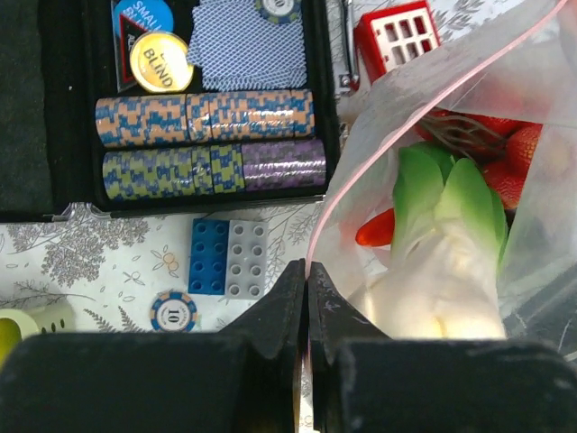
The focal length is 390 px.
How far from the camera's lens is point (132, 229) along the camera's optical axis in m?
0.347

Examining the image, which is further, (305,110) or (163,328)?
(163,328)

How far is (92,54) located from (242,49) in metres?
0.119

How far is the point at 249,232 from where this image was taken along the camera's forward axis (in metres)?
0.316

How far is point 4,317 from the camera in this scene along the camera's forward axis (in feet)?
0.843

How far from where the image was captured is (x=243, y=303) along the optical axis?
35.1 cm

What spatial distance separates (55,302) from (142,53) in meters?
0.222

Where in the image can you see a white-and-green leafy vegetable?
(447, 244)

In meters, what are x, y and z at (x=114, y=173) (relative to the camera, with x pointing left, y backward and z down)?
(0.131, -0.301, -0.032)

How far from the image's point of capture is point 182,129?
0.312 metres

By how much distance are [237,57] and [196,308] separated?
220 mm

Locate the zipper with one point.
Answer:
[347, 187]

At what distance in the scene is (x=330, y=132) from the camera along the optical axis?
0.323m

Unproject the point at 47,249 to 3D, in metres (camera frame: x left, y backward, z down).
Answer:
(0.205, -0.340, 0.028)

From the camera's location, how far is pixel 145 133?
30.9 centimetres

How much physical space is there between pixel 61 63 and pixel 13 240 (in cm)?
15.2

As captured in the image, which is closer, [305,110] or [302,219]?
[305,110]

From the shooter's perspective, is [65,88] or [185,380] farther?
[65,88]

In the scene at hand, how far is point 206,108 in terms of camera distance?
0.310m
